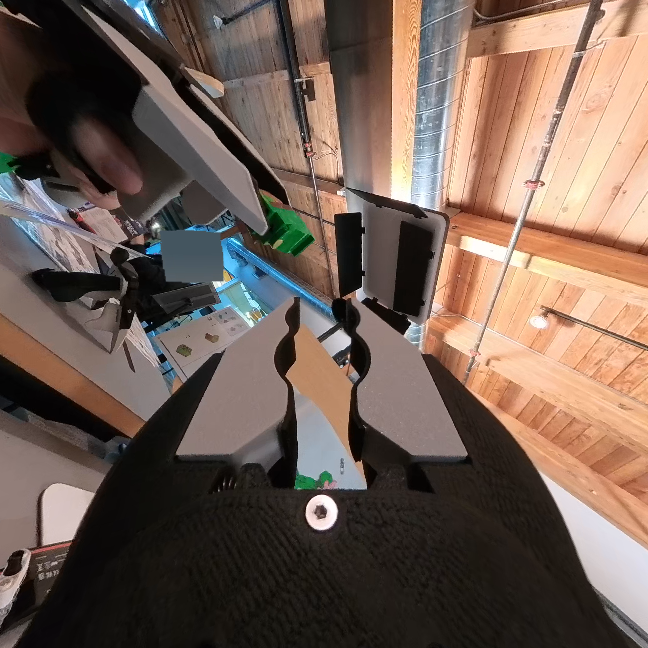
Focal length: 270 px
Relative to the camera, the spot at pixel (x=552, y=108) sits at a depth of 1.79 m.
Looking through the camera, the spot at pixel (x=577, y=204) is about 1.95 m away.
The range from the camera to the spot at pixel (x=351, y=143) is 1.97 m.
